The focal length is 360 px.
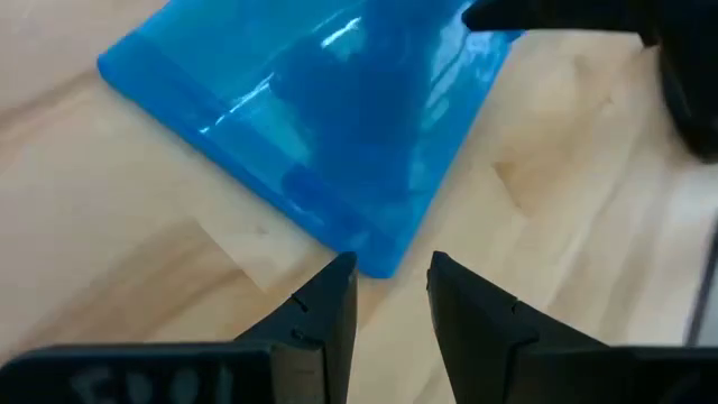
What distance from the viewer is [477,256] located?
0.218 metres

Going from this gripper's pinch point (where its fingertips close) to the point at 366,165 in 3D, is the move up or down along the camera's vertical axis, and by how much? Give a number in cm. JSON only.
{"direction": "up", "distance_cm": 4.0}

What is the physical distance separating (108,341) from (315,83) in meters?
0.136

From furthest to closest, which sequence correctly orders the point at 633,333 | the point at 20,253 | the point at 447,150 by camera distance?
1. the point at 633,333
2. the point at 447,150
3. the point at 20,253

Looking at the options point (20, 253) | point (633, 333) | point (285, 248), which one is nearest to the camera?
point (20, 253)

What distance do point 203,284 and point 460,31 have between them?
21.1 centimetres

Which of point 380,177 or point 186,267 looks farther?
point 380,177

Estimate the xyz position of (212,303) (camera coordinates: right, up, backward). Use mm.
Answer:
(-60, -39, -144)

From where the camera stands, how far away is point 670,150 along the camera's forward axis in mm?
378

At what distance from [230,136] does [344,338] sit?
10.8cm

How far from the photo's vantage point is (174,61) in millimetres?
146

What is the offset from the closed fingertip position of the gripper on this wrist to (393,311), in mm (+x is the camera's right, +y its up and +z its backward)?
(6, -34, -75)

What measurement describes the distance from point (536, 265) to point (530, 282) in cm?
1.4

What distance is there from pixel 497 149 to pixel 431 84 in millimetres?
65

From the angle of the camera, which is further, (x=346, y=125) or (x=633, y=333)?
(x=633, y=333)

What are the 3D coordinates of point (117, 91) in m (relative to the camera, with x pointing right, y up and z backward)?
(-0.093, 0.044, -0.137)

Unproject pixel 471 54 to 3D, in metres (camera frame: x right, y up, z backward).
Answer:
(0.072, 0.100, -0.237)

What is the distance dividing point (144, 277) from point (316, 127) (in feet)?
0.316

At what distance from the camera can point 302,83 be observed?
172mm

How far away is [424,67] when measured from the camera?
215mm

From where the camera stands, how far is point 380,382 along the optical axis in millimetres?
177

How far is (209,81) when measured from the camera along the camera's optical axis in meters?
0.151

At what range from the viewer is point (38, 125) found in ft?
0.407

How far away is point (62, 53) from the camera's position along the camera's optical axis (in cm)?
13.0

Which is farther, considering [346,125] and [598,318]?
[598,318]

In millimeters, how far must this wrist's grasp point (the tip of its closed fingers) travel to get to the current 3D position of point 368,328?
78

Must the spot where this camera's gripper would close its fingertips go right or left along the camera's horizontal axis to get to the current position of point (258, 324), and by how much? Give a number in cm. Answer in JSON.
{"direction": "left", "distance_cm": 2.9}
